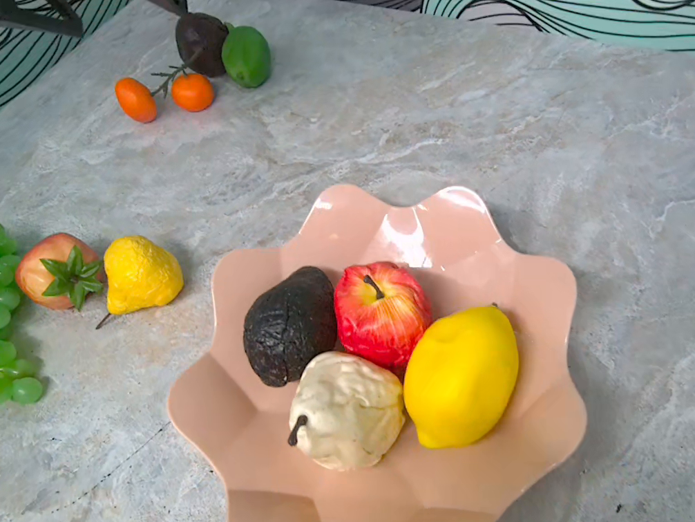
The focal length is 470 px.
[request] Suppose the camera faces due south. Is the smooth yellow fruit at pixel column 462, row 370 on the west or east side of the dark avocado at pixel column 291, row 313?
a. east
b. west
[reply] b
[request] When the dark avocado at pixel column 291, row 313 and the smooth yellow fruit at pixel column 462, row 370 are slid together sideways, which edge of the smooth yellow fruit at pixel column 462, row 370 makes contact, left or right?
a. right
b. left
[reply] b
